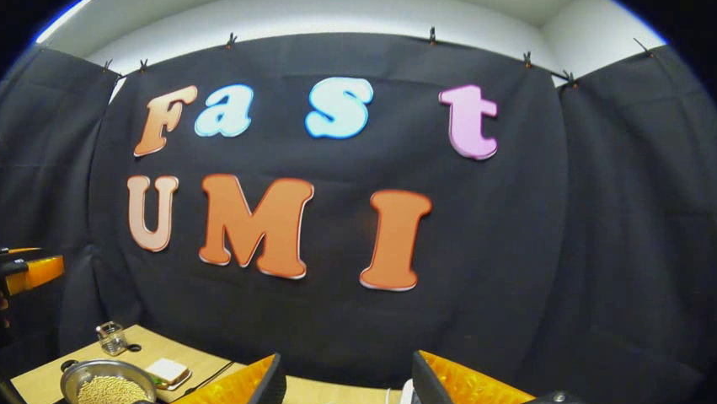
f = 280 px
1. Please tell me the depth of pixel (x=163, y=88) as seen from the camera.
72.6 cm
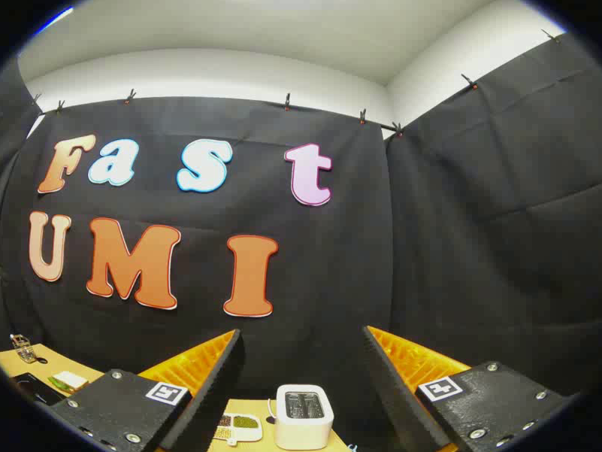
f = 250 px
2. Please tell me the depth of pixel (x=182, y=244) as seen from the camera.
63.2 cm
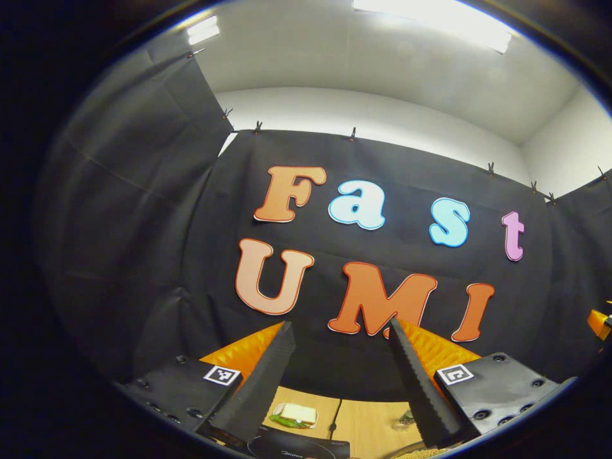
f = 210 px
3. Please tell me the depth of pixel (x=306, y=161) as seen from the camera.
70.7 cm
